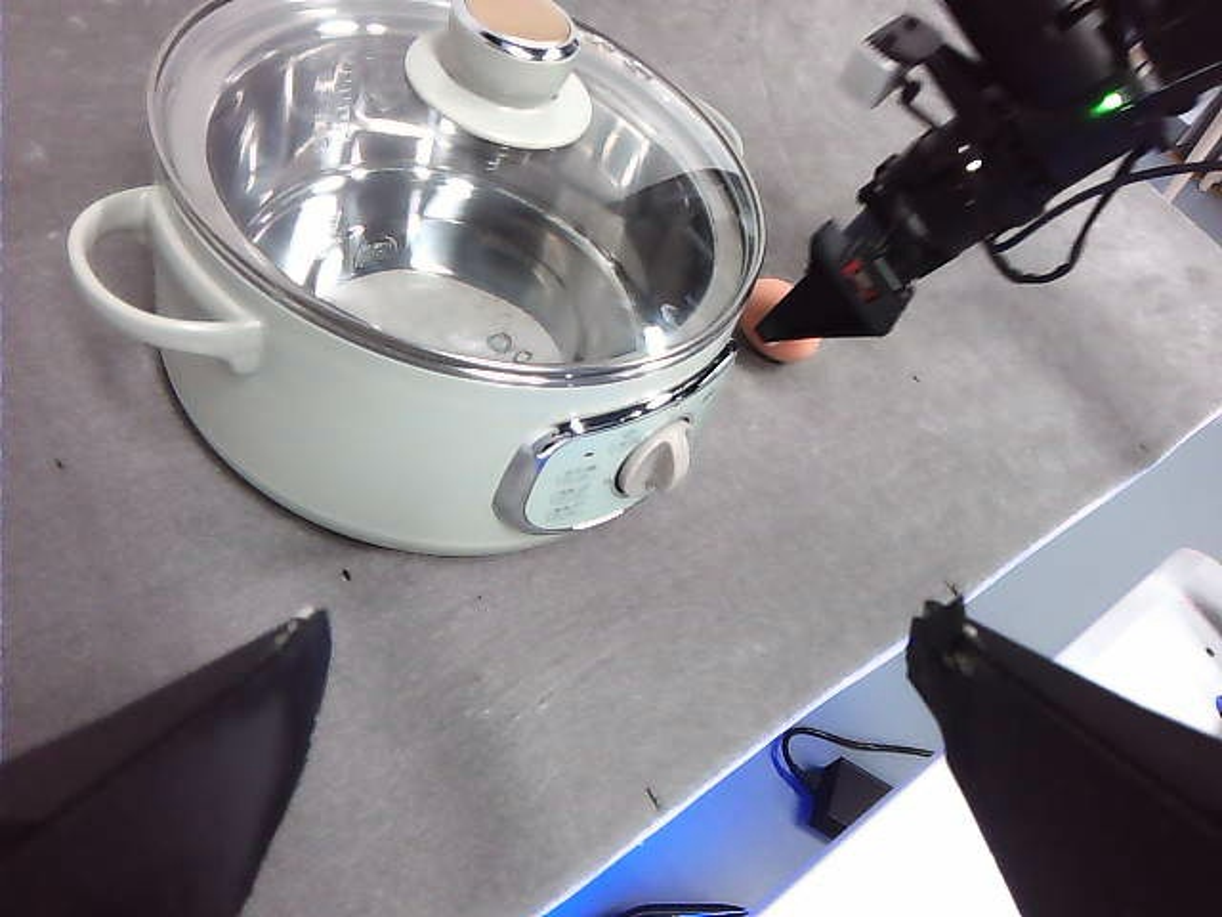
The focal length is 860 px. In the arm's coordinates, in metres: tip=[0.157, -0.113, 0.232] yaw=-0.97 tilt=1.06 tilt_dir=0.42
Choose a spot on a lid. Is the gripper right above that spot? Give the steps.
Lid: pixel (506, 205)
Spot straight below the gripper: below the picture
Error right in the picture: about -0.013 m
Error up in the picture: about 0.318 m
Picture right, in the arm's axes = (cos(yaw), sin(yaw)) = (cos(-0.97), sin(-0.97)) = (0.565, -0.825)
Picture up, in the arm's axes = (-sin(yaw), cos(yaw)) = (0.825, 0.565)
Move = error right * picture right + error up * picture up = -0.013 * (0.565, -0.825) + 0.318 * (0.825, 0.565) = (0.255, 0.190) m
Goal = tip + move = (0.157, -0.113) + (0.255, 0.190) = (0.412, 0.077) m
Length of the move = sqrt(0.255^2 + 0.190^2) = 0.318 m
Lined up (within 0.02 m)? 0.318 >= 0.02, so no
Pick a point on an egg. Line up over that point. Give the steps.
Egg: pixel (774, 287)
Spot straight below the gripper: below the picture
Error right in the picture: about 0.155 m
Error up in the picture: about 0.346 m
Picture right, in the arm's axes = (cos(yaw), sin(yaw)) = (cos(-0.97), sin(-0.97)) = (0.565, -0.825)
Picture up, in the arm's axes = (-sin(yaw), cos(yaw)) = (0.825, 0.565)
Move = error right * picture right + error up * picture up = 0.155 * (0.565, -0.825) + 0.346 * (0.825, 0.565) = (0.373, 0.068) m
Goal = tip + move = (0.157, -0.113) + (0.373, 0.068) = (0.530, -0.045) m
Length of the move = sqrt(0.373^2 + 0.068^2) = 0.379 m
Lined up to begin with (within 0.02 m)? 0.379 >= 0.02, so no
